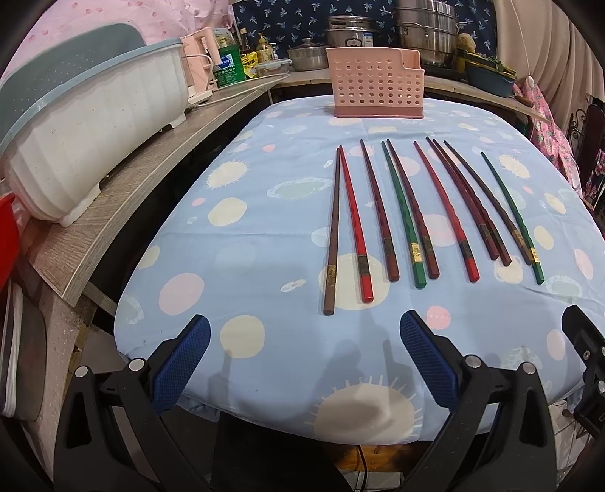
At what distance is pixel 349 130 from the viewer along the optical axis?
0.355 metres

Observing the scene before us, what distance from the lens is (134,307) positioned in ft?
0.610

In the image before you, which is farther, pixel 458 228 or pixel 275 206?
pixel 275 206

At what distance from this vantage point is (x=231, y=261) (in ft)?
0.681

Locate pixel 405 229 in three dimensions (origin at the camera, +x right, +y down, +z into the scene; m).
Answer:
(0.094, -0.014, 0.198)

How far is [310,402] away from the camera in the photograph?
0.121 metres

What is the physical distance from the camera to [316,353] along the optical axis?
0.467ft

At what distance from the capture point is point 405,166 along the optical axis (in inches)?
10.41

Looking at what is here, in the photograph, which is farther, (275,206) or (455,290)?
(275,206)

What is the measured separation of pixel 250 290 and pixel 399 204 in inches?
6.49

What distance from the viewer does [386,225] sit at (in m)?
0.204

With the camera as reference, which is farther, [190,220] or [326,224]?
[190,220]

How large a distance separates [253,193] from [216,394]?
0.218 meters

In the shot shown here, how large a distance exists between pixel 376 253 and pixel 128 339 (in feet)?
0.802

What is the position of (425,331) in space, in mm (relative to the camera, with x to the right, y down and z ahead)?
(54, 38, 87)

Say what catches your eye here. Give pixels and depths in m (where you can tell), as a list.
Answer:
- pink perforated utensil holder (375, 83): 0.342 m
- blue spotted tablecloth (265, 226): 0.230 m
- wooden shelf (151, 181): 0.236 m
- white dish rack (95, 128)

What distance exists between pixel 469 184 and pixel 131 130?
0.494 m

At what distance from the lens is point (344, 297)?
0.549 ft
